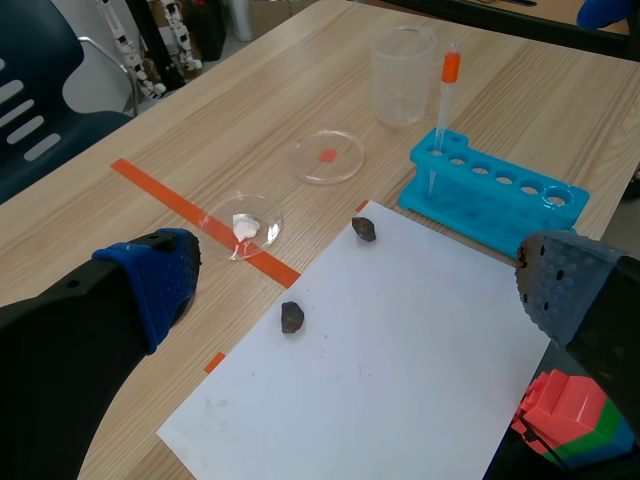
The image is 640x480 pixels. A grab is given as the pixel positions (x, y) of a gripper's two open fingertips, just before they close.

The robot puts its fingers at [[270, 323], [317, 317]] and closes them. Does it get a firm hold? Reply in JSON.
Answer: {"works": true}

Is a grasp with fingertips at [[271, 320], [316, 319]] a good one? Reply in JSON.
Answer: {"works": true}

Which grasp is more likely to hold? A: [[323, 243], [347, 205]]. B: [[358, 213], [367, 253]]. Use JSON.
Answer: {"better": "B", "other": "misses"}

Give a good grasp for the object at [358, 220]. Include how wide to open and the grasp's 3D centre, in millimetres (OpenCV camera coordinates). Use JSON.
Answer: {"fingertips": [[350, 253], [375, 214]], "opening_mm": 55, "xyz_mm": [40, -14, 397]}

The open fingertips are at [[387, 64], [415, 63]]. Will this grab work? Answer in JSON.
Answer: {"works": false, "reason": "misses"}

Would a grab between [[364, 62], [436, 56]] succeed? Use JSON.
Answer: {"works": true}

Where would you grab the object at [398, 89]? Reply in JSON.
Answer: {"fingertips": [[364, 65], [440, 64]]}

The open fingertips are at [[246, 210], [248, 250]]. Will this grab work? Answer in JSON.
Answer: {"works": true}

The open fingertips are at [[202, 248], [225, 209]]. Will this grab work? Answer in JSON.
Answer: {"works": false, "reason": "misses"}

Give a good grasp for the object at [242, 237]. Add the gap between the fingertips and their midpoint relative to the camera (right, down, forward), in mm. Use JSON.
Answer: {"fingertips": [[225, 237], [269, 221]], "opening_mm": 49, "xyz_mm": [-81, -19, 418]}

